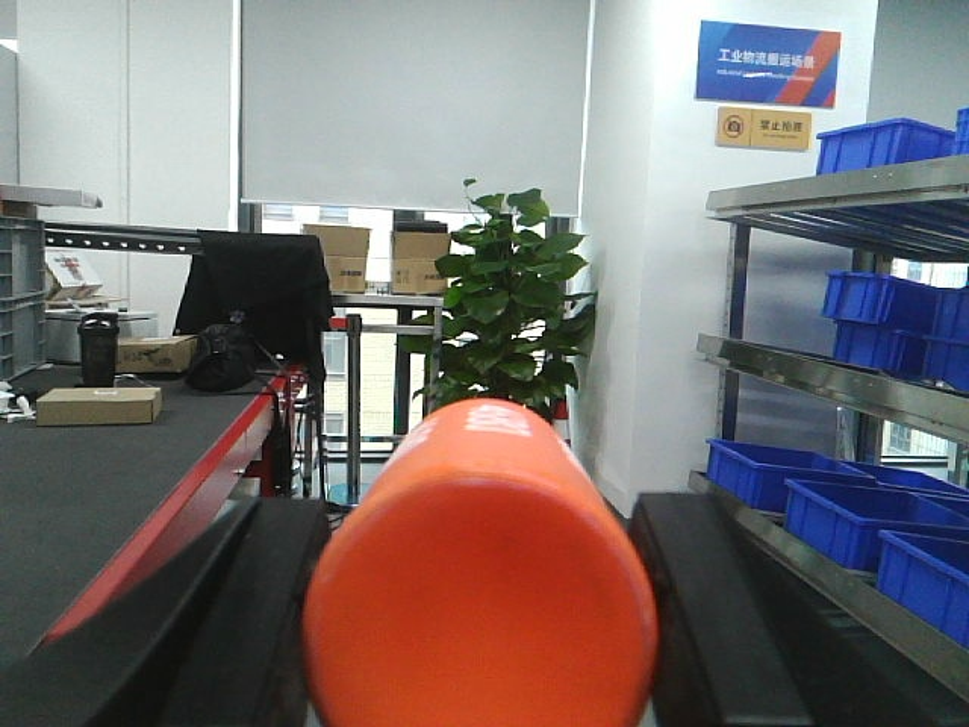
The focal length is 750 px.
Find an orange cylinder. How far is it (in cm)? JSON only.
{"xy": [479, 594], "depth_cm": 9.8}
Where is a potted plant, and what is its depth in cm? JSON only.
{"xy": [517, 326], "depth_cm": 274.7}
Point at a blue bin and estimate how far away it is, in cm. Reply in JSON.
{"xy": [836, 518], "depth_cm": 183.3}
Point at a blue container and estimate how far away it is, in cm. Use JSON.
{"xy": [924, 568], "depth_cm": 155.9}
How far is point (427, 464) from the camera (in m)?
0.103
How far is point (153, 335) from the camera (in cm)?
209.0
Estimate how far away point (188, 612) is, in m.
0.087
